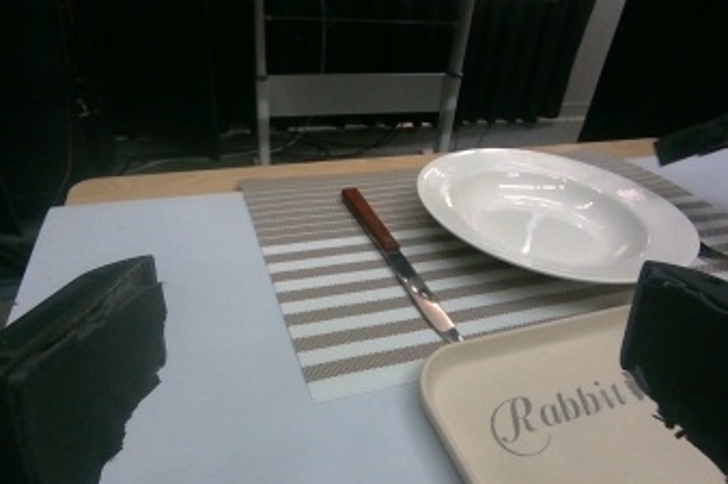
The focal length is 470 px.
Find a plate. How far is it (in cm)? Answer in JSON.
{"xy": [552, 214], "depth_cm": 41.6}
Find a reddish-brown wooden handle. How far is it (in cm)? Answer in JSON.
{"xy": [354, 198], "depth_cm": 40.8}
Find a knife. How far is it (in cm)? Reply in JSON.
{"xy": [388, 246], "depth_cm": 35.4}
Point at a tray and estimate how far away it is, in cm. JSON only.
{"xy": [558, 446], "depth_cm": 22.7}
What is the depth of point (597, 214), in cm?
40.8
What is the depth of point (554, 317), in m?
0.310
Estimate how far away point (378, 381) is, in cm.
25.7
